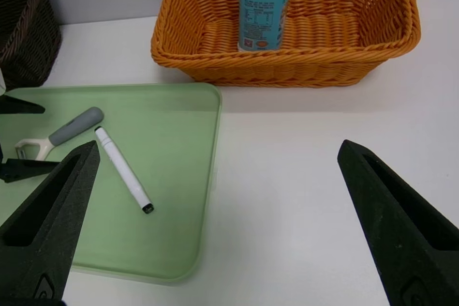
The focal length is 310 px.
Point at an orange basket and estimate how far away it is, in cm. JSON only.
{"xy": [352, 25], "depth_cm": 43.7}
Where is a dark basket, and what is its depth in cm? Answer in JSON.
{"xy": [10, 11], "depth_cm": 56.9}
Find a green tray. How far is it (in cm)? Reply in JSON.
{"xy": [161, 116], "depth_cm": 44.8}
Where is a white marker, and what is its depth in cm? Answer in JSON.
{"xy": [113, 153], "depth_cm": 41.7}
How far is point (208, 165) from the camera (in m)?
0.394
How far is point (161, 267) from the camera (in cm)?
34.9
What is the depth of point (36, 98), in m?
0.522
